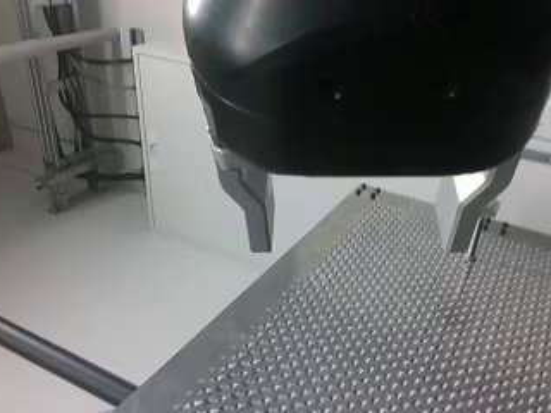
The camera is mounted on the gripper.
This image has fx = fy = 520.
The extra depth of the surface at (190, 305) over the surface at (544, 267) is 3 feet.
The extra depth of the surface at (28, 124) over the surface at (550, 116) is 4 feet.
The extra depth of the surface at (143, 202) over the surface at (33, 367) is 3 feet.
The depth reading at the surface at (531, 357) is 2 feet.
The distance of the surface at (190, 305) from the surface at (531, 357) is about 4 feet.
